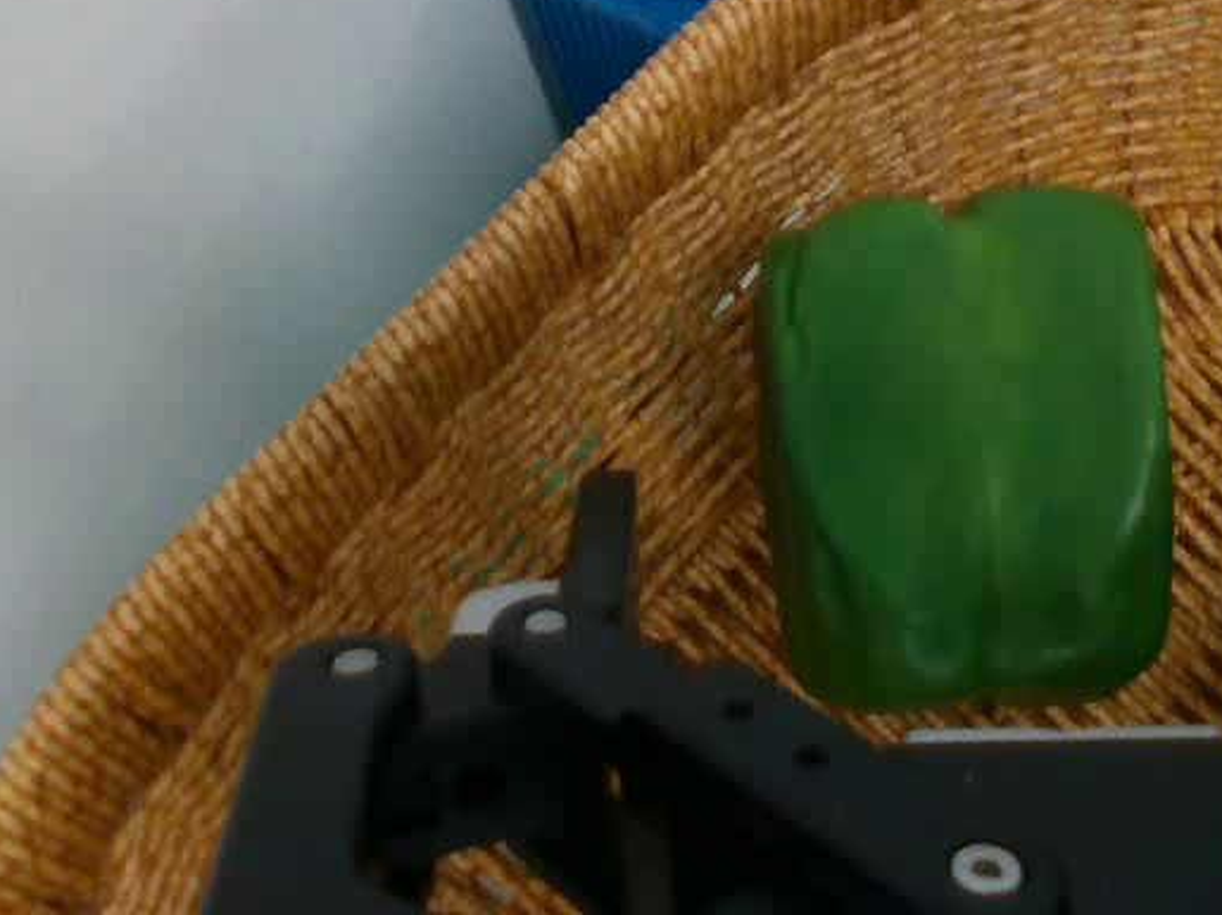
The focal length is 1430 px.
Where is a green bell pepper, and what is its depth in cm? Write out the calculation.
Location: (966, 455)
Edges: (952, 212), (981, 703)
Size in pixels = √((981 - 952)² + (703 - 212)²) = 492 px
Physical size ≈ 7.4 cm
Distance from the camera = focal length · physical size / size in pixels = 1430 · 7.4 / 492 = 21.5 cm
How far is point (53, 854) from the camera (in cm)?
19.9
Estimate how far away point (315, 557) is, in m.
0.218
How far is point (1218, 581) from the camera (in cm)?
26.0
